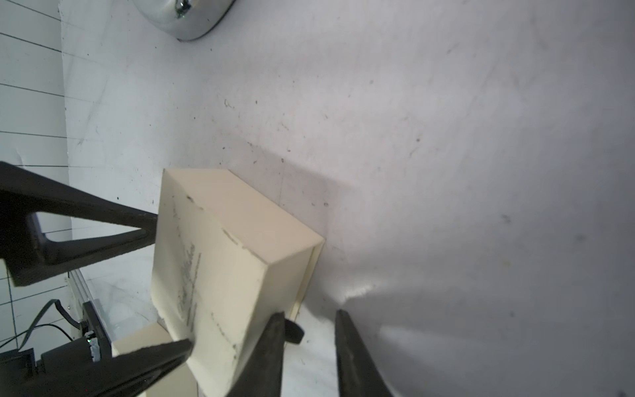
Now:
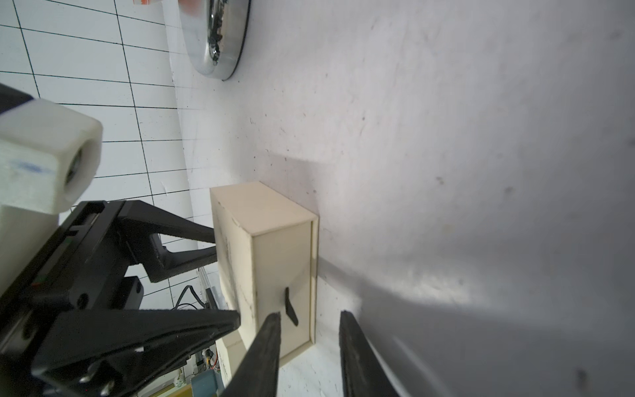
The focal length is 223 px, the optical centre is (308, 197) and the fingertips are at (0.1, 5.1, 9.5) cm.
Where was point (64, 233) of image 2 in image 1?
out of view
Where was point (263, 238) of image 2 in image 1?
[277, 266]
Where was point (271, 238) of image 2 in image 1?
[283, 265]
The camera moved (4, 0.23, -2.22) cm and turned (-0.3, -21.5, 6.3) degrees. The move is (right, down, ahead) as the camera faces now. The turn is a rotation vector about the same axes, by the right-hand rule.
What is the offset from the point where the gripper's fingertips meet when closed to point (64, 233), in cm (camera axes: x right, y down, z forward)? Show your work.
Same point in image 1: out of view, so can't triangulate
Depth by eye ≈ 12.7 cm
Right of the camera ≈ -14.0 cm
Down from the camera ≈ 1.9 cm
From the fingertips = (right, down, depth) - fingertips = (-14.0, 1.9, 12.7) - (0.1, 5.1, 9.5) = (-14.1, -3.2, 3.2) cm
If I closed now, would that point be between the fingertips? no
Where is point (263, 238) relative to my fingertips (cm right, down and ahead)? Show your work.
Same point in image 1: (277, 266)
Lens distortion: small
Corrected for the turn = (277, 266) rotated by (0.3, 21.5, -6.3) degrees = (370, 265)
Parallax in x = 370 - 263 = 107 px
Pixels from centre = 370 - 308 = 62 px
Depth = (focal length · move right - pixels from centre · move ahead) / parallax = (223 · 4 - 62 · (-2.22)) / 107 = (892 - (-137.64)) / 107 = 1029.64 / 107 = 9.6 cm
Right of the camera ≈ -1.9 cm
Down from the camera ≈ 1.6 cm
From the fingertips = (right, down, depth) - fingertips = (-1.9, 1.6, 9.6) - (0.1, 5.1, 9.5) = (-2.0, -3.5, 0.1) cm
If I closed now, would that point be between the fingertips? no
